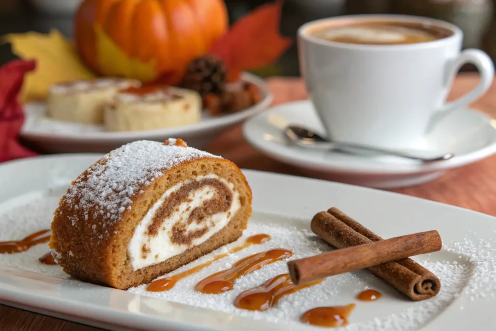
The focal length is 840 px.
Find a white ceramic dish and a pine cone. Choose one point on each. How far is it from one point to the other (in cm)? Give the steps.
White ceramic dish: pixel (113, 140), depth: about 59.0 cm
Pine cone: pixel (206, 75), depth: about 68.1 cm
Gap in the image plane: about 8.1 cm
Depth gap = 68.1 - 59.0 = 9.1 cm
Total distance = sqrt(gap in the image plane^2 + depth gap^2) = sqrt(8.1^2 + 9.1^2) = 12.2 cm
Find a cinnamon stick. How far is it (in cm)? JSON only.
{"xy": [362, 255], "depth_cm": 41.8}
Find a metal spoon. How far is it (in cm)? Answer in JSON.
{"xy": [326, 144], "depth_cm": 56.8}
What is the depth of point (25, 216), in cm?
50.1
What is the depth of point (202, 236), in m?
0.471
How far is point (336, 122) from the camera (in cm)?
58.0
